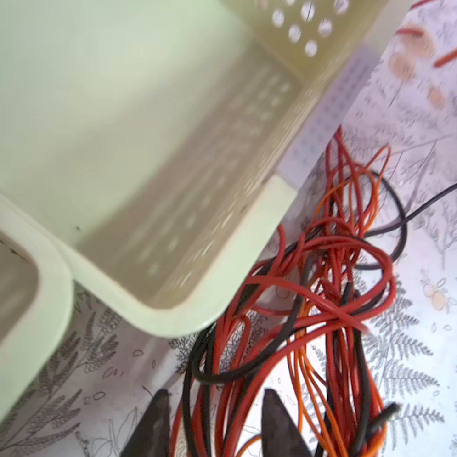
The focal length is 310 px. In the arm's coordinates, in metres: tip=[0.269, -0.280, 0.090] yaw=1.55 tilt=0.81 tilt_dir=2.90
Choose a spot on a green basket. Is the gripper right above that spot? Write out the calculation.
Green basket: pixel (172, 317)
Going straight down, the gripper lands at: (182, 378)
Offset right in the picture ≈ -0.016 m
Offset up in the picture ≈ 0.025 m
Picture right, in the arm's axes = (cos(yaw), sin(yaw)) = (cos(1.55), sin(1.55)) = (0.021, 1.000)
Picture up, in the arm's axes = (-sin(yaw), cos(yaw)) = (-1.000, 0.021)
Move = offset right × picture right + offset up × picture up = -0.016 × (0.021, 1.000) + 0.025 × (-1.000, 0.021) = (-0.025, -0.015) m
Goal = tip + move = (0.269, -0.280) + (-0.025, -0.015) = (0.244, -0.295) m
Distance to move = √((-0.025)² + (-0.015)²) = 0.029 m
Lined up (within 0.02 m)? 0.029 ≥ 0.02, so no
